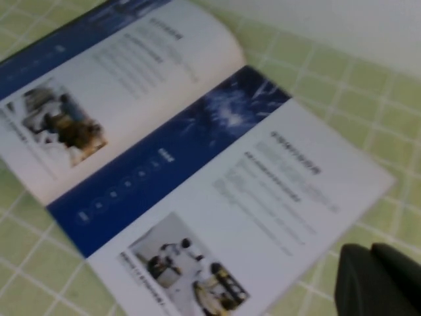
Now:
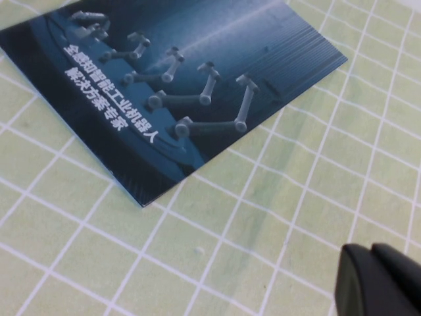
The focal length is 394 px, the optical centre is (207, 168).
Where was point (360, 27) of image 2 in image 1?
[415, 137]
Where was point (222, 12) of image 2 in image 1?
[256, 143]
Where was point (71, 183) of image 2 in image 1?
out of view
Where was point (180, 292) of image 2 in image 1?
out of view
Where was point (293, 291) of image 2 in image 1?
out of view
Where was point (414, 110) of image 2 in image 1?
out of view
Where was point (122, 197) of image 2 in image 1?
out of view
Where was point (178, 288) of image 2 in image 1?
out of view
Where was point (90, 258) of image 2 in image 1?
out of view
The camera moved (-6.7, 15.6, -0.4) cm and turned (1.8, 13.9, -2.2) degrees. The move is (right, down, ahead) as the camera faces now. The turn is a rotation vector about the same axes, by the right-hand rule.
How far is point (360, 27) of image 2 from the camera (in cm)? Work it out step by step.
Match in image 1: (415, 137)
Lens distortion: small
With the camera's turn undone = (415, 137) rotated by (-1.8, -13.9, 2.2) degrees = (305, 157)
Parallax in y = 157 - 27 = 130 px
Pixels from centre = 157 - 168 = -11 px
Depth = (focal length * move down - pixels from centre * move ahead) / parallax = (394 * 15.6 - (-11) * (-0.4)) / 130 = (6146.4 - 4.4) / 130 = 6142 / 130 = 47.2 cm
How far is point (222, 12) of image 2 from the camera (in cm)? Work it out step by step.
Match in image 1: (256, 143)
Lens distortion: small
With the camera's turn undone = (256, 143) rotated by (-1.8, -13.9, 2.2) degrees = (161, 156)
Parallax in y = 156 - 12 = 144 px
Pixels from centre = 156 - 168 = -12 px
Depth = (focal length * move down - pixels from centre * move ahead) / parallax = (394 * 15.6 - (-12) * (-0.4)) / 144 = (6146.4 - 4.8) / 144 = 6141.6 / 144 = 42.7 cm
